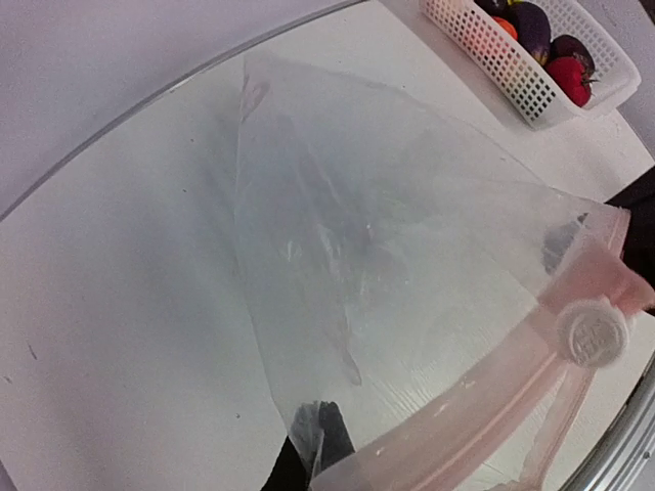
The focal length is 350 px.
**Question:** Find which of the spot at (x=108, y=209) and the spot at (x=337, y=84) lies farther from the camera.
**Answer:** the spot at (x=337, y=84)

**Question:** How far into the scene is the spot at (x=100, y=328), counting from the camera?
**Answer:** 0.313 m

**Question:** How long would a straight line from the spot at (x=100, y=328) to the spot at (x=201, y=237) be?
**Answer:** 0.151 m

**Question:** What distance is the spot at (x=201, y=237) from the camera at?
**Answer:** 0.346 m

